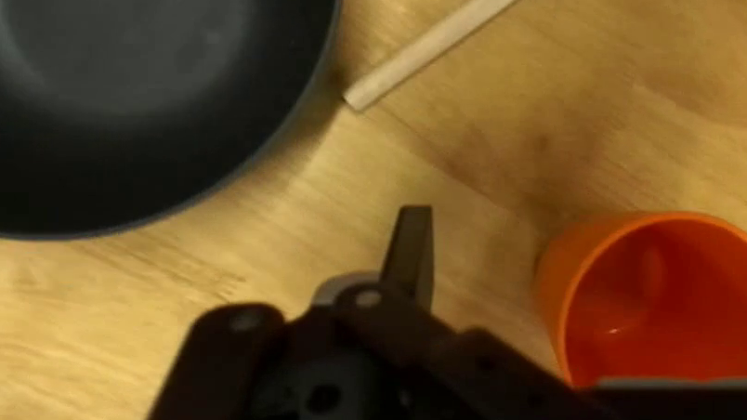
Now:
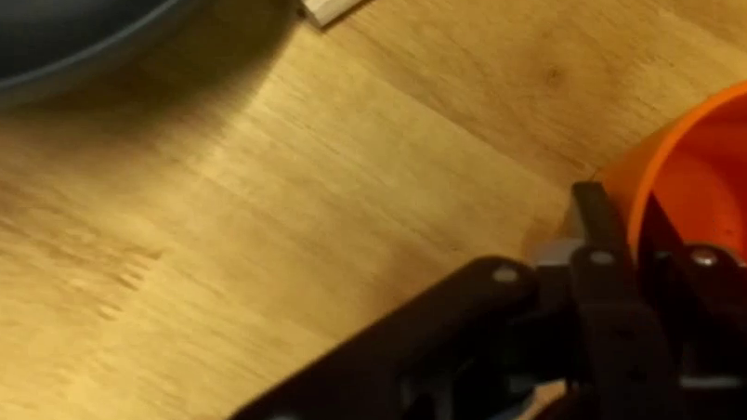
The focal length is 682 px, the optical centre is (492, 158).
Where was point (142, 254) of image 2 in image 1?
[233, 278]
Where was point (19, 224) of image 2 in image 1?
[151, 257]
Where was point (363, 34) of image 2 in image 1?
[390, 113]
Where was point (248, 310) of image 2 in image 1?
hidden
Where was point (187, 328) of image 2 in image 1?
hidden
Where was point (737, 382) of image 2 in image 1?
on the gripper
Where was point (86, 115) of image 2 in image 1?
hidden
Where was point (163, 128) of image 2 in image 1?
[243, 188]
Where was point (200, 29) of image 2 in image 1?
hidden
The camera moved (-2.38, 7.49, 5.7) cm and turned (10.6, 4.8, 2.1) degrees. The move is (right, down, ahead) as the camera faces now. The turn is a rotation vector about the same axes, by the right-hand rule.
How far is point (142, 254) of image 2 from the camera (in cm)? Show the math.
In image 1: (233, 278)
Lens distortion: small
Without the rotation = (233, 278) rotated by (-10.6, -4.8, -2.1) degrees = (156, 433)
Parallax in y = 433 - 254 = 179 px
Pixels from centre = 433 - 158 = 275 px
Depth = (focal length × move down - pixels from centre × move ahead) / parallax = (682 × 7.49 - 275 × 5.7) / 179 = (5108.18 - 1567.5) / 179 = 3540.68 / 179 = 19.8 cm
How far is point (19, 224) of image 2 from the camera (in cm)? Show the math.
In image 1: (151, 257)
Lens distortion: small
Without the rotation = (151, 257) rotated by (-10.6, -4.8, -2.1) degrees = (64, 415)
Parallax in y = 415 - 224 = 191 px
Pixels from centre = 415 - 158 = 257 px
Depth = (focal length × move down - pixels from centre × move ahead) / parallax = (682 × 7.49 - 257 × 5.7) / 191 = (5108.18 - 1464.9) / 191 = 3643.28 / 191 = 19.1 cm
